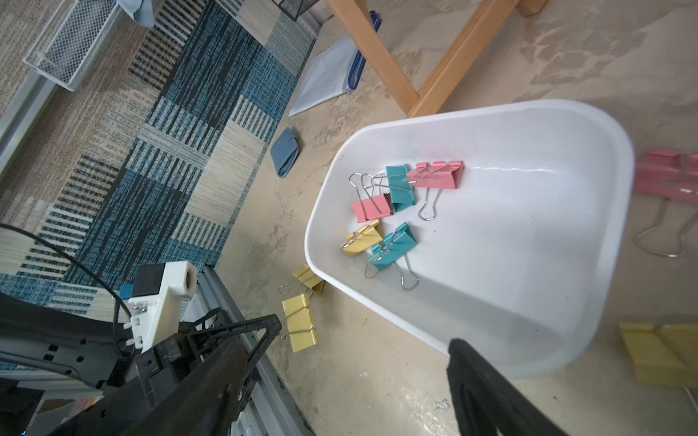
Operator: Is the spot at pixel [353, 230] more distant from the camera than 72 centimetres?
Robot: no
Operator: Estimate the distance from the camera to the spot at pixel [430, 93].
Robot: approximately 24.1 centimetres
Operator: Which of the spot at pixel [183, 225] or the spot at pixel [419, 102] is the shorter distance from the camera?
Robot: the spot at pixel [419, 102]
